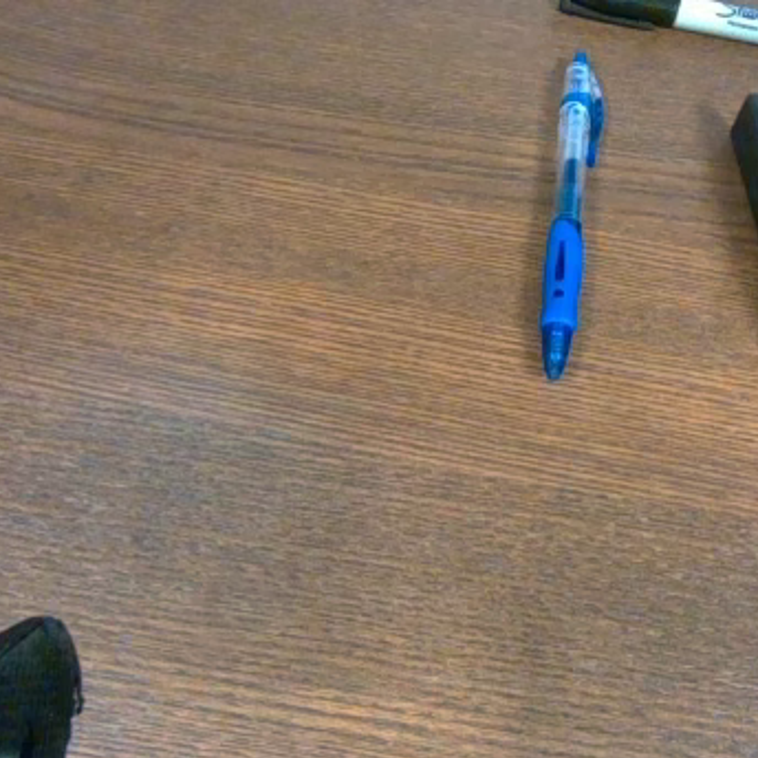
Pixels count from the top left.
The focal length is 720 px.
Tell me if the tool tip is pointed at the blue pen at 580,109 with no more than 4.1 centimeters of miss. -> no
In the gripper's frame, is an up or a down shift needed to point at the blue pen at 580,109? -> up
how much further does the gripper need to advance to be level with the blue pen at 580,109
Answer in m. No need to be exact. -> ~0.21 meters
